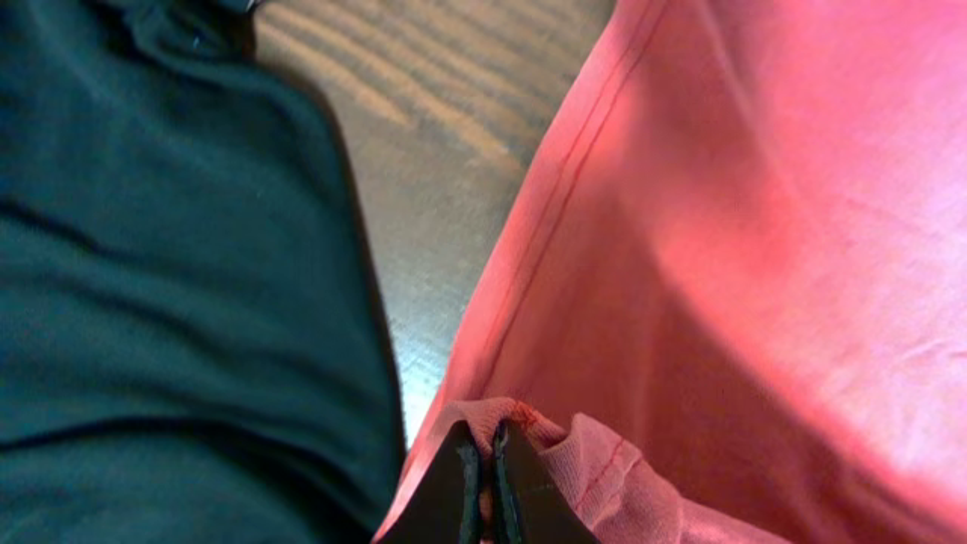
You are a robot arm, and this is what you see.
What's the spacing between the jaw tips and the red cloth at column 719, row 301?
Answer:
Estimated at 13.3 cm.
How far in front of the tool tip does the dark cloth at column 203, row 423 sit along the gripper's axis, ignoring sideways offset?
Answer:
Roughly 7.7 cm.
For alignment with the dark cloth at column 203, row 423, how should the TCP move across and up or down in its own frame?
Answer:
Go 11.3 cm to the left and 6.8 cm down.
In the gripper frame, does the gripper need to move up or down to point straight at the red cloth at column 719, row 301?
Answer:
In the tool frame, pointing straight at the red cloth at column 719, row 301 requires the gripper to move down.
